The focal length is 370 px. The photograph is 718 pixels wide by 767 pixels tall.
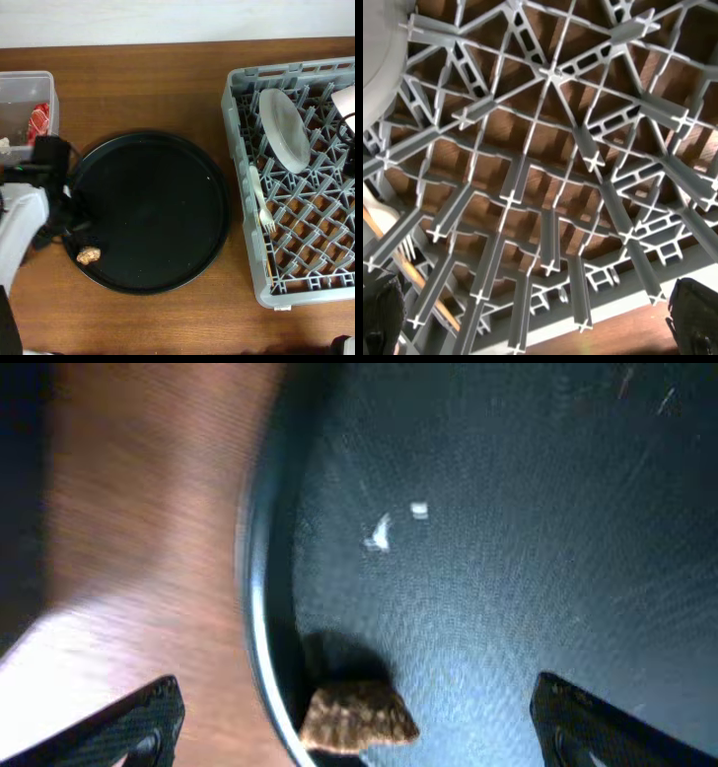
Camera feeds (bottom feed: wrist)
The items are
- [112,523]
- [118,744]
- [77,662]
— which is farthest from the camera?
[77,662]

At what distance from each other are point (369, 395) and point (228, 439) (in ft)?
0.16

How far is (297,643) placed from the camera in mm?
148

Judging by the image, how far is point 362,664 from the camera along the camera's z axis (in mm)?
156

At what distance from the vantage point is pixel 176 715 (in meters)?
0.09

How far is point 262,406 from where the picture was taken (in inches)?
4.60

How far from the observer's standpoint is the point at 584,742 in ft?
0.24

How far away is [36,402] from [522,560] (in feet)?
0.57

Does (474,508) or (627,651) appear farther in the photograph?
(627,651)

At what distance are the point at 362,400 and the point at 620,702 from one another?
18.2cm

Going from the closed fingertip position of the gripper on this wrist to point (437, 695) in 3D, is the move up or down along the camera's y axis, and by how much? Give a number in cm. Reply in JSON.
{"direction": "down", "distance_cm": 2.6}

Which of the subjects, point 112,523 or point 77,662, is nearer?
point 112,523

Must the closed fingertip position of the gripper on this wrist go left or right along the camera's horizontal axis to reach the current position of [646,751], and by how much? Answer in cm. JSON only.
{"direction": "right", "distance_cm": 4.8}

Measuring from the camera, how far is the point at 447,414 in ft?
0.39

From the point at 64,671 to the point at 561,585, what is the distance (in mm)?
211

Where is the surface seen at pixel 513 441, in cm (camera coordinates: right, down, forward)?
(5.2, -4.2, 12.2)

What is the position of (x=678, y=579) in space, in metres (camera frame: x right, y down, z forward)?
(0.131, 0.006, 0.148)

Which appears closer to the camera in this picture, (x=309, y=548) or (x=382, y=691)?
(x=309, y=548)

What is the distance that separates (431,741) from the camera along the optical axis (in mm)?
177

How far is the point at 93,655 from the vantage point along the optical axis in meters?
0.15

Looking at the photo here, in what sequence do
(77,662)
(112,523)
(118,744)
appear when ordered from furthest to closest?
(77,662)
(112,523)
(118,744)

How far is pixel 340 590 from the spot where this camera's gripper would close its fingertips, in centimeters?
5.2

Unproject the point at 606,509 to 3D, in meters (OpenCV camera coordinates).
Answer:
(0.091, -0.021, 0.134)

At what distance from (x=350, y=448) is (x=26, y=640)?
0.15m

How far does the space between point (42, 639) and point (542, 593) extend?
20.4 centimetres

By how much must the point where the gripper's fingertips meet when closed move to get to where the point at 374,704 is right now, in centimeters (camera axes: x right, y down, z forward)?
(0.7, 2.3, 5.2)

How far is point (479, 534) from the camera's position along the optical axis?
0.443ft
